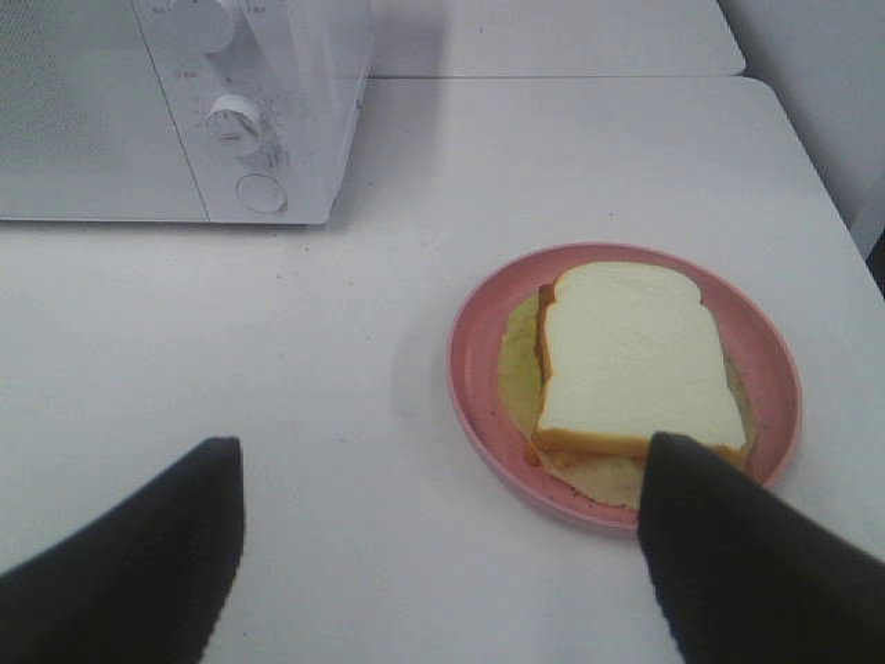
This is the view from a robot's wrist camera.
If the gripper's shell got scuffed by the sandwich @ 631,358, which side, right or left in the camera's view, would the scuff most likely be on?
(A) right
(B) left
A
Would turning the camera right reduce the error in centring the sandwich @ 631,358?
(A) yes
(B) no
A
